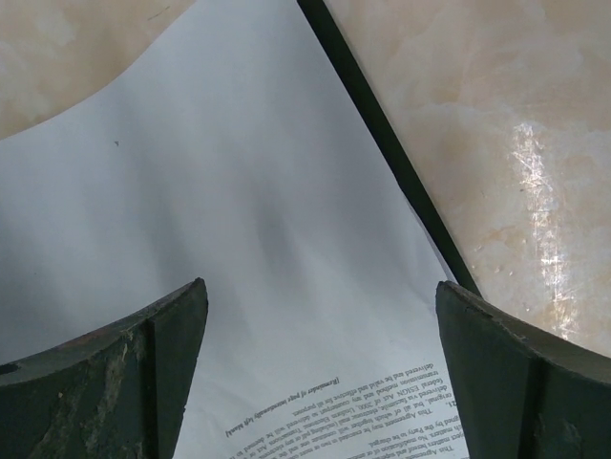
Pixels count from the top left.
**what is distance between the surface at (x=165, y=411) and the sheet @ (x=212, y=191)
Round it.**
Roughly 4 in in a straight line.

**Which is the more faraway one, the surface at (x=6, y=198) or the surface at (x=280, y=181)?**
The surface at (x=6, y=198) is the farther one.

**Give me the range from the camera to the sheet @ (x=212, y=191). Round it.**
Maybe 8 in.

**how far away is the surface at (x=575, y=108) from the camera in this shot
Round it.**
Depth: 6 in.

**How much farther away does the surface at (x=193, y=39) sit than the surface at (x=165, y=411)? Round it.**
Around 3 in deeper.

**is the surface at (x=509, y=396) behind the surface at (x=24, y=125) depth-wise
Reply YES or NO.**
NO.

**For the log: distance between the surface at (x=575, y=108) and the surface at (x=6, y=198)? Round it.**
About 11 in, straight-line.

